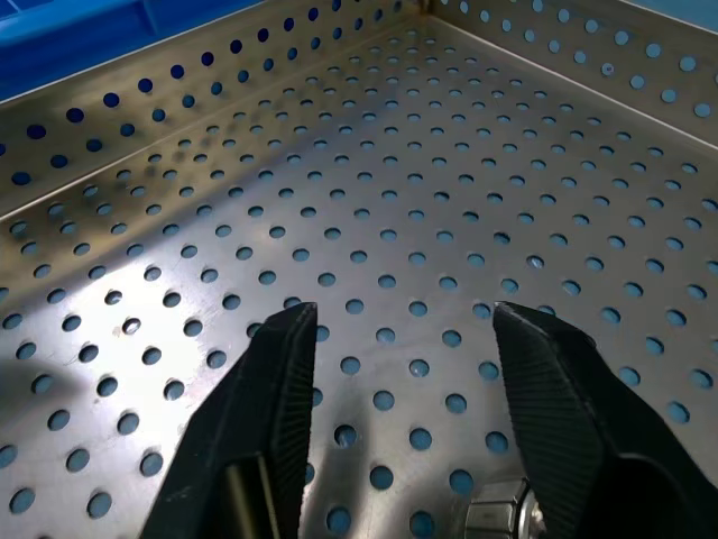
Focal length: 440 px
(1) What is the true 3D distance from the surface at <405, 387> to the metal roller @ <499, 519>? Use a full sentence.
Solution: The straight-line distance between the surface at <405, 387> and the metal roller @ <499, 519> is 4.3 cm.
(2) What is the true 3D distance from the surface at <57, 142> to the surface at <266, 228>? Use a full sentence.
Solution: The straight-line distance between the surface at <57, 142> and the surface at <266, 228> is 9.4 cm.
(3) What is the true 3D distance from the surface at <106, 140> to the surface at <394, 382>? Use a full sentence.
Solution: The straight-line distance between the surface at <106, 140> and the surface at <394, 382> is 16.1 cm.
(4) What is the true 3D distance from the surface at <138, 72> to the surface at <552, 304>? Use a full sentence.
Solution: The straight-line distance between the surface at <138, 72> and the surface at <552, 304> is 18.8 cm.
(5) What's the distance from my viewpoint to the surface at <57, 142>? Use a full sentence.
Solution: The z-distance from the camera to the surface at <57, 142> is 17.9 cm.
